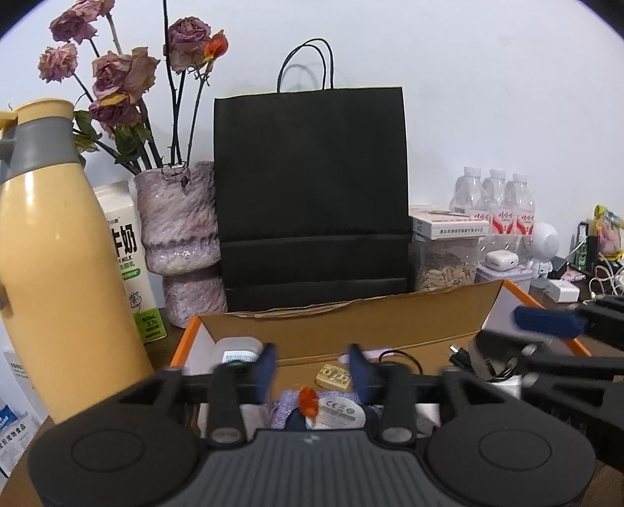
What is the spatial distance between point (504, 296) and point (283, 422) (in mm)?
258

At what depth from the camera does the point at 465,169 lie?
43.0 cm

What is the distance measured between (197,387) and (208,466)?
4.5 cm

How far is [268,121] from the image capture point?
0.326 m

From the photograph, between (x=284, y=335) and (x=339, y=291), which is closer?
(x=284, y=335)

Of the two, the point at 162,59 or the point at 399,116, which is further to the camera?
the point at 162,59

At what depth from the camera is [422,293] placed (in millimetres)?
265

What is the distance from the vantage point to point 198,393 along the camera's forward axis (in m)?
0.089

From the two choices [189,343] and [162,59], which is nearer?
[189,343]

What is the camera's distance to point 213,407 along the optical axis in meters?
0.071

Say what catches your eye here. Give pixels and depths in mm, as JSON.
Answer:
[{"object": "cardboard box", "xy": [351, 324], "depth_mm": 274}]

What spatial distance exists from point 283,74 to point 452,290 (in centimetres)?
41.4

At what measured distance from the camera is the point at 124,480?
3.8 centimetres

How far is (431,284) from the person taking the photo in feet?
1.294

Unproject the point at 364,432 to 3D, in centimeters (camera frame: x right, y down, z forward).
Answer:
(1.2, 3.5, 6.1)

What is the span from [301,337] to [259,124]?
0.265 metres

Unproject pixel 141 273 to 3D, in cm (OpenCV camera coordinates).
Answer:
(-23.5, -1.2, 34.8)

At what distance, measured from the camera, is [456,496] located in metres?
0.038
